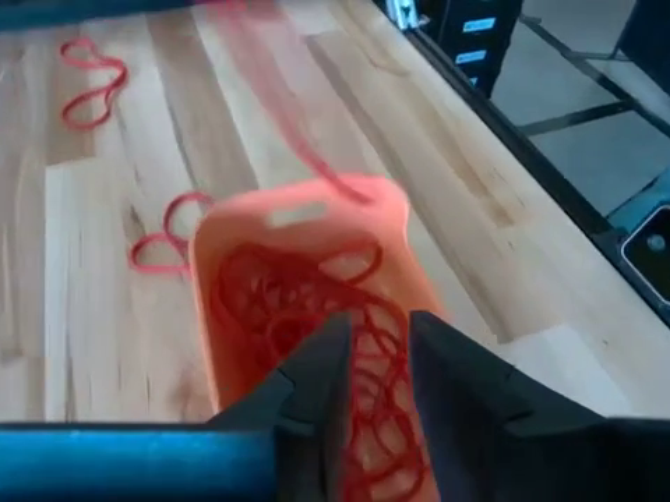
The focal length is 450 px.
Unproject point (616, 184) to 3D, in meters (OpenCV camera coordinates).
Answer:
(0.946, -0.223, 1.496)

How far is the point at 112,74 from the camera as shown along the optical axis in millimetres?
377

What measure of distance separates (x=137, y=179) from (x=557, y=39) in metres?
2.336

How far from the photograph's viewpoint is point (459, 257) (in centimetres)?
27.0

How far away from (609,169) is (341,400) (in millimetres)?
1778

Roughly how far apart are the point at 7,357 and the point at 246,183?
163 mm

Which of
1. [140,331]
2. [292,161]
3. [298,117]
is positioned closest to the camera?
[140,331]

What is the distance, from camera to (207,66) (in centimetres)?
38.7

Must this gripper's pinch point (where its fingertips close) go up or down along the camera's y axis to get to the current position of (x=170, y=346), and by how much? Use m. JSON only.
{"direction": "down", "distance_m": 0.029}

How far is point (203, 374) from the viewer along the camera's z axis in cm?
22.2

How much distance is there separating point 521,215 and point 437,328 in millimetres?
225

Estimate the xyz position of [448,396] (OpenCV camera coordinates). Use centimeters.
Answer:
(2.0, 2.5, 7.7)

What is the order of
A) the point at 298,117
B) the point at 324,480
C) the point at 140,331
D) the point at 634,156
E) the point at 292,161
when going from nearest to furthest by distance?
1. the point at 324,480
2. the point at 140,331
3. the point at 292,161
4. the point at 298,117
5. the point at 634,156

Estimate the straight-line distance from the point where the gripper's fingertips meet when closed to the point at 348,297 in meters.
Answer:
0.133

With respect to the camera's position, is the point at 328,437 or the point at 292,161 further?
the point at 292,161

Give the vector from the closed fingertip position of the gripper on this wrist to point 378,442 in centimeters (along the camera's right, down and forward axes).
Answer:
(0.7, 6.5, 8.9)

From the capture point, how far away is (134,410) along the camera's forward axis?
0.211m

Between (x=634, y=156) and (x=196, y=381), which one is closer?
(x=196, y=381)

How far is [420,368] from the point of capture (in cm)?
9.2

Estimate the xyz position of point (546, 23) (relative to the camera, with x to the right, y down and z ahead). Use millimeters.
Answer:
(1038, -1121, 2193)

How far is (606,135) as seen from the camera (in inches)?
65.20

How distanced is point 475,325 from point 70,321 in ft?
0.703

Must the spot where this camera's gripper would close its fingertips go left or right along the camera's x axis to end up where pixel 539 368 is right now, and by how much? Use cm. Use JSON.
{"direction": "right", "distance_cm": 9.2}

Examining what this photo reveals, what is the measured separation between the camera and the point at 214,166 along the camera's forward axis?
31.2 centimetres

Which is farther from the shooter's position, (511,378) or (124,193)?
(124,193)

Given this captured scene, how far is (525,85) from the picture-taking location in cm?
184.5
